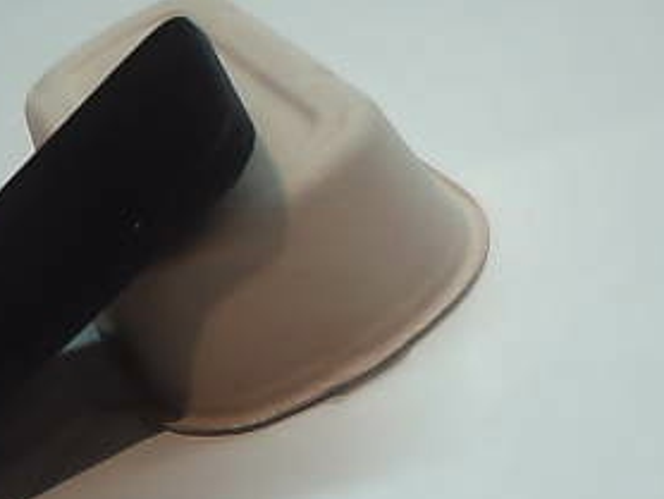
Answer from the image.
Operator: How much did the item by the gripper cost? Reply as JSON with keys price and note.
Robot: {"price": null, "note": "can't tell the price from a photo"}
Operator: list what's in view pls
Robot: A beige container that looks upside down, a black gripper finger, and a pale surface with shadows on it.
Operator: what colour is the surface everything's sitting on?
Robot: White, slightly bluish
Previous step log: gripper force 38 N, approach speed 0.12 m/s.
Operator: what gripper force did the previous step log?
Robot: The previous step logged a gripper force of 38 N.
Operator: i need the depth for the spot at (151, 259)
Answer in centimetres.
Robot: 26.4 cm.
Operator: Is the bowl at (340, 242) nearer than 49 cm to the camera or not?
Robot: Yes.
